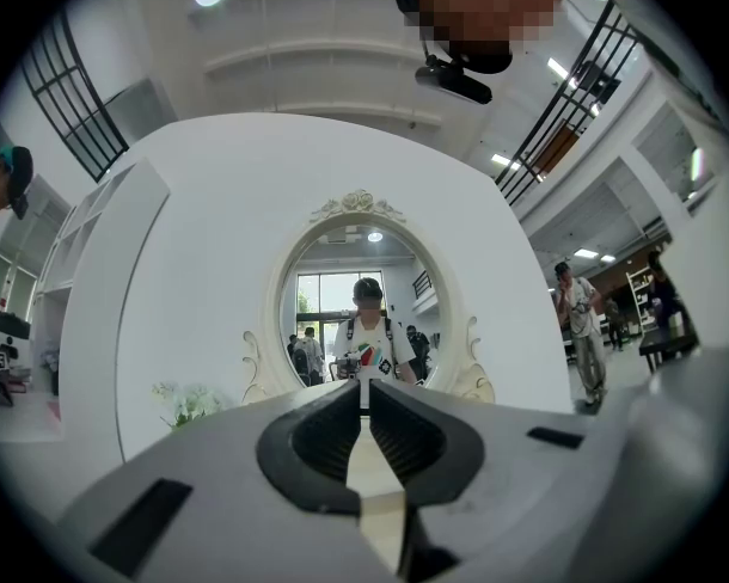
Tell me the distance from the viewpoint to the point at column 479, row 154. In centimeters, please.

about 316.8 centimeters

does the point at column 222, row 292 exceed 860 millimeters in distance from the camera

no

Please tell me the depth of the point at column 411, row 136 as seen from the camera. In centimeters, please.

about 347.3 centimeters

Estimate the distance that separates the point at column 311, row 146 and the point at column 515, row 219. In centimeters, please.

about 113.5 centimeters

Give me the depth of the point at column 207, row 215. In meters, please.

about 0.521 meters

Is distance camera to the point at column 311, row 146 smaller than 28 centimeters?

no

